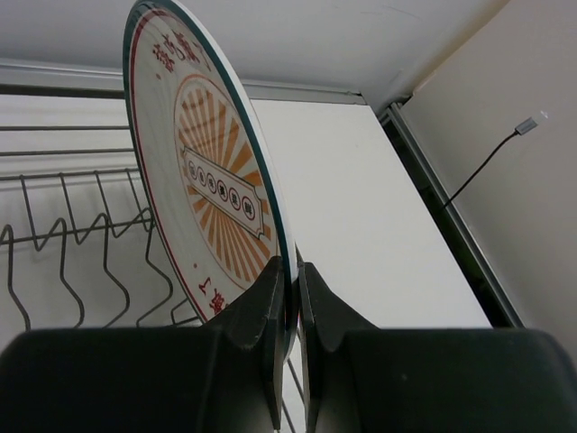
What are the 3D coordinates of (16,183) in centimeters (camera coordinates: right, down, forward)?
(-26.4, -3.5, 33.3)

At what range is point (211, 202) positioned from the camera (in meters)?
0.203

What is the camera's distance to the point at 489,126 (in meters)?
0.749

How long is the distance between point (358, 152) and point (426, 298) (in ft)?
0.892

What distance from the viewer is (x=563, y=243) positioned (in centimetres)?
67.7

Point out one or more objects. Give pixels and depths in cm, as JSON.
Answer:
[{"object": "sunburst plate", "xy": [212, 180], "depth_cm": 19.4}, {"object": "dish rack", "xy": [72, 234], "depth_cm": 33.9}]

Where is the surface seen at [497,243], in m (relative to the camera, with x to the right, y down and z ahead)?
(0.446, 0.049, 0.776)

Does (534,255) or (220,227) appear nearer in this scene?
(220,227)

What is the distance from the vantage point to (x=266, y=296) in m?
0.105

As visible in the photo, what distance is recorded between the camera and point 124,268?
0.350 m

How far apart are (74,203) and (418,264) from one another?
1.587 feet

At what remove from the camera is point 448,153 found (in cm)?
83.3

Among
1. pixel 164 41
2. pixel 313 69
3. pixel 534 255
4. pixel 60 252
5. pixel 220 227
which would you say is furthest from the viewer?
pixel 534 255

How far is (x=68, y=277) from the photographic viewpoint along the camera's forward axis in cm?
32.2

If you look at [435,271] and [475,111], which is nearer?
[435,271]

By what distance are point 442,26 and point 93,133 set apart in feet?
2.227

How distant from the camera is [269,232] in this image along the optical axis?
162mm

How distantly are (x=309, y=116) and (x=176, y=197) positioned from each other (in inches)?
16.22
